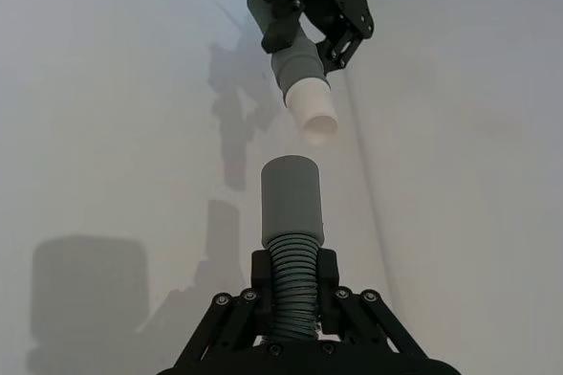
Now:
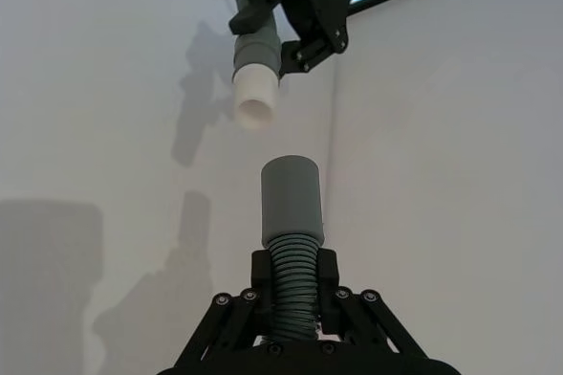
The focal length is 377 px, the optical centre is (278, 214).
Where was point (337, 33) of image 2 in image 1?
[362, 18]
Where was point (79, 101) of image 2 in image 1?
[137, 162]
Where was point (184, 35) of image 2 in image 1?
[202, 64]
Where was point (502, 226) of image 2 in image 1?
[560, 160]
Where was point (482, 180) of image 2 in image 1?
[524, 118]
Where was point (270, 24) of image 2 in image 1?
[301, 33]
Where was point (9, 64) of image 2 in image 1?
[72, 148]
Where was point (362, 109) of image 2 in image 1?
[376, 80]
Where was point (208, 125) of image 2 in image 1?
[249, 145]
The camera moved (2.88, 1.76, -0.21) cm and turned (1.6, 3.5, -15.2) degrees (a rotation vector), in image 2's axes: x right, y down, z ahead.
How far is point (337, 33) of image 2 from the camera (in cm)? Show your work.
In image 1: (362, 18)
Lens distortion: small
With the camera's turn undone = (362, 18) rotated by (-1.6, -3.5, 15.2) degrees = (383, 59)
Parallax in x = 383 - 337 = 46 px
Pixels from centre = 383 - 278 = 105 px
Depth = (focal length * move right - pixels from centre * move ahead) / parallax = (377 * 2.88 - 105 * (-0.21)) / 46 = (1085.76 - (-22.05)) / 46 = 1107.81 / 46 = 24.1 cm
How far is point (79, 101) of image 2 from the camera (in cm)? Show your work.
In image 1: (137, 162)
Lens distortion: small
With the camera's turn undone = (137, 162) rotated by (-1.6, -3.5, 15.2) degrees = (129, 133)
Parallax in x = 129 - 79 = 50 px
Pixels from centre = 129 - 278 = -149 px
Depth = (focal length * move right - pixels from centre * move ahead) / parallax = (377 * 2.88 - (-149) * (-0.21)) / 50 = (1085.76 - 31.29) / 50 = 1054.47 / 50 = 21.1 cm
